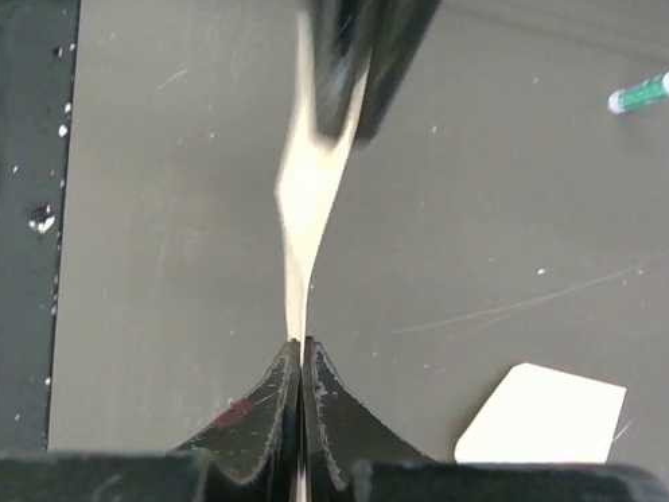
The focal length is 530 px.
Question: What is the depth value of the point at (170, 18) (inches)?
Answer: Around 15.9 inches

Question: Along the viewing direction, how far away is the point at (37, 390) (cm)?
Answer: Around 37.6 centimeters

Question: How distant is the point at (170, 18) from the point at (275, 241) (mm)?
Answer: Around 186 millimeters

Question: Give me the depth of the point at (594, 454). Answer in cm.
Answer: Around 49.5 centimeters

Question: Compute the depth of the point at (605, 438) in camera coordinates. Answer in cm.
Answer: Around 49.8 centimeters

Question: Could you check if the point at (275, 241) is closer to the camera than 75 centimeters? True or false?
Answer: True

